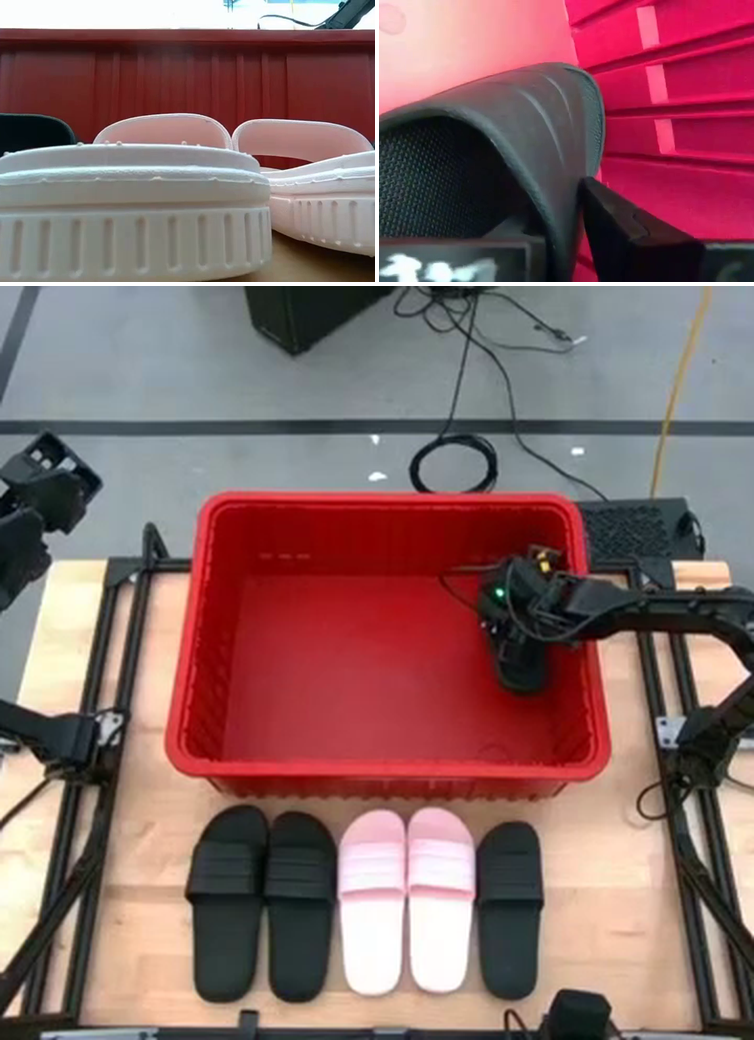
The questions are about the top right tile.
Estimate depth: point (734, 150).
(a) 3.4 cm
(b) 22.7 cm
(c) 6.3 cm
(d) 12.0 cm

d

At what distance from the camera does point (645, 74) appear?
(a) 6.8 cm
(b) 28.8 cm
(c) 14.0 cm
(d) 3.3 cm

c

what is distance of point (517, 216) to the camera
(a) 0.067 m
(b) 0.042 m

a

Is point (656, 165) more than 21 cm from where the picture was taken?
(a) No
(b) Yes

a

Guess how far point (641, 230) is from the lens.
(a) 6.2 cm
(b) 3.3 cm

a

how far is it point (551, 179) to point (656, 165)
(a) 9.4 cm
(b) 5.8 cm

a

